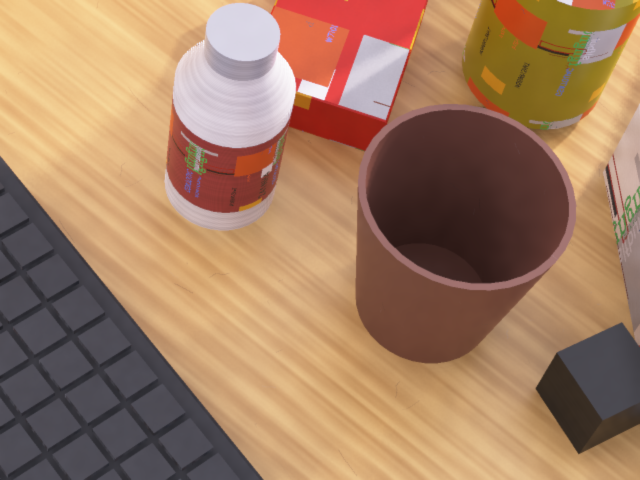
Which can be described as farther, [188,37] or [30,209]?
[188,37]

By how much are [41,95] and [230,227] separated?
0.372ft

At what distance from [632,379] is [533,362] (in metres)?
0.053

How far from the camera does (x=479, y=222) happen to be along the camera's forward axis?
668mm

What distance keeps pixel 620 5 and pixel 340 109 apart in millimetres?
135

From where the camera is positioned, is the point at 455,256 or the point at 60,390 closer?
the point at 60,390

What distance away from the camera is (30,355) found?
62.0cm

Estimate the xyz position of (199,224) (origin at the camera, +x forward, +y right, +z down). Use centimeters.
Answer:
(68.0, -5.5, -0.7)

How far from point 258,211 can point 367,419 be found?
10.9 centimetres

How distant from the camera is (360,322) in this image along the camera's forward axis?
26.23 inches

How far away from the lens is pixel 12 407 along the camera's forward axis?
60.6 centimetres

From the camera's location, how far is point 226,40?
598 millimetres

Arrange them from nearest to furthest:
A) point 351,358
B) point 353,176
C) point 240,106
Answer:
point 240,106 → point 351,358 → point 353,176

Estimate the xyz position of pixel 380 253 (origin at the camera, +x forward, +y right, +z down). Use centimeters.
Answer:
(59.1, 2.4, 0.5)

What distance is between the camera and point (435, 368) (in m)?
0.659

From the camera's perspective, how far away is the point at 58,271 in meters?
0.639

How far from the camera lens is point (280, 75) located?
620 mm

